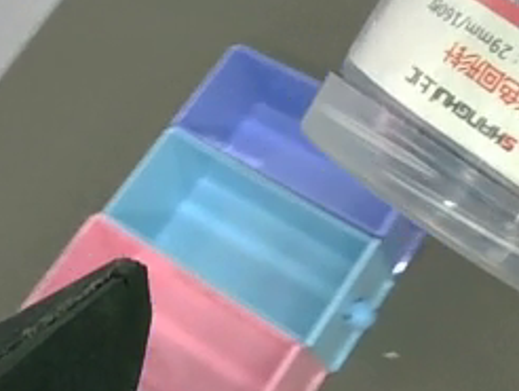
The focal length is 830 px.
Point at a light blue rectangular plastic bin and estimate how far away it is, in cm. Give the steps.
Location: (258, 241)
Opposite edges: (144, 160), (374, 317)
Span in the image = √((374 − 144)² + (317 − 160)²) = 278 px
Real span ≈ 18.2 cm
Depth = focal length × real span / span in the image = 830 × 18.2 / 278 = 54.3 cm
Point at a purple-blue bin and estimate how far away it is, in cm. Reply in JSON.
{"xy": [243, 110], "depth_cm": 61.2}
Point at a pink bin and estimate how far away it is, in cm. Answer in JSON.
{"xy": [235, 381], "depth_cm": 53.8}
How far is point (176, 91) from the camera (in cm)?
64.7
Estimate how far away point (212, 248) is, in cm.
58.1
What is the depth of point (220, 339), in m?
0.552
